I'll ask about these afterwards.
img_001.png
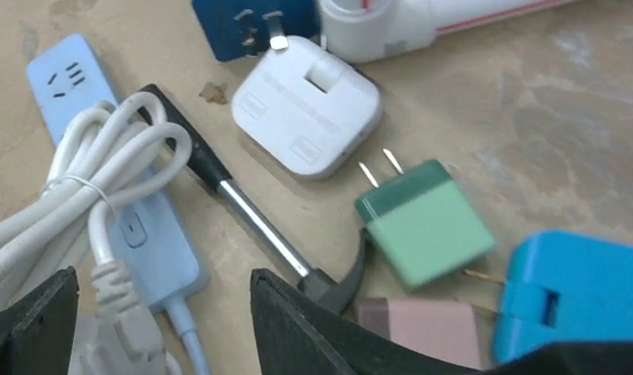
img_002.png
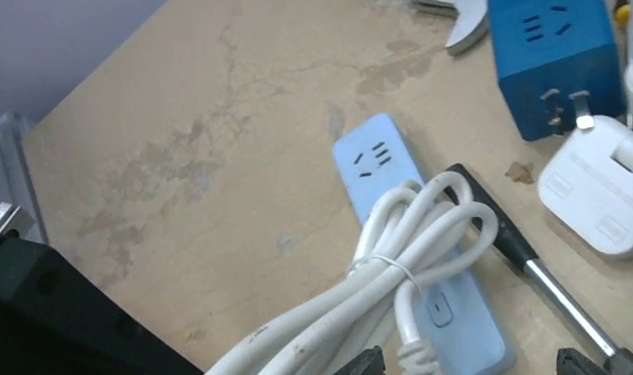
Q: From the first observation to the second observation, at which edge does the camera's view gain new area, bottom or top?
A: Top.
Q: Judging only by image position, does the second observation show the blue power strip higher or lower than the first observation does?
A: Lower.
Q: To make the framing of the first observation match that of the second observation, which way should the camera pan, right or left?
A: Left.
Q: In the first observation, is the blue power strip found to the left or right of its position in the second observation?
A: Left.
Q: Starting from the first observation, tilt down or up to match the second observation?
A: Up.
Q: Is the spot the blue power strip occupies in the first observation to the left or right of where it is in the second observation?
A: Left.
